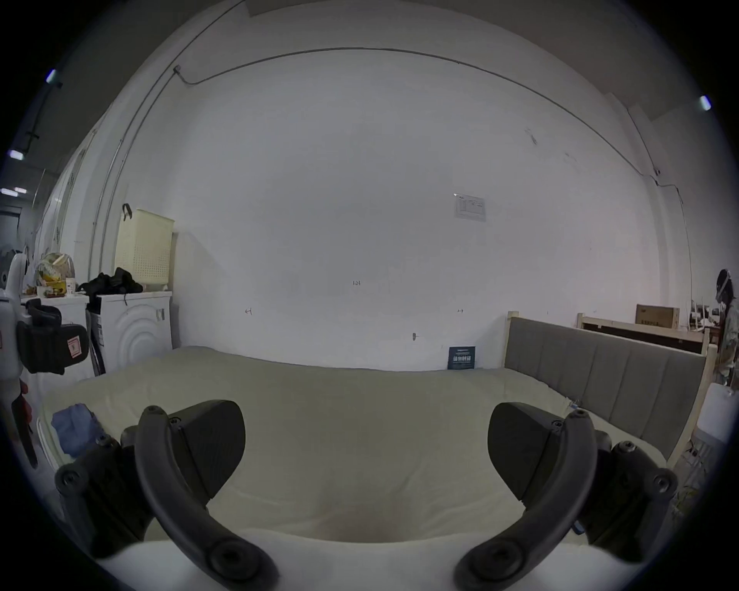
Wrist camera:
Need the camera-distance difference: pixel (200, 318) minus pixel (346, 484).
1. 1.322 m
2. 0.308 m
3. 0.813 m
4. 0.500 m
3
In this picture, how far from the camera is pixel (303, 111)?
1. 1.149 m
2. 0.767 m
1
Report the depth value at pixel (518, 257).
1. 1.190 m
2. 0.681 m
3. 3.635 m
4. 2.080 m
1
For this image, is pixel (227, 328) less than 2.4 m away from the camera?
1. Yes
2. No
1
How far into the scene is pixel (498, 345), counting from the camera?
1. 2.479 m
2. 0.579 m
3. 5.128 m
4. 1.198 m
4
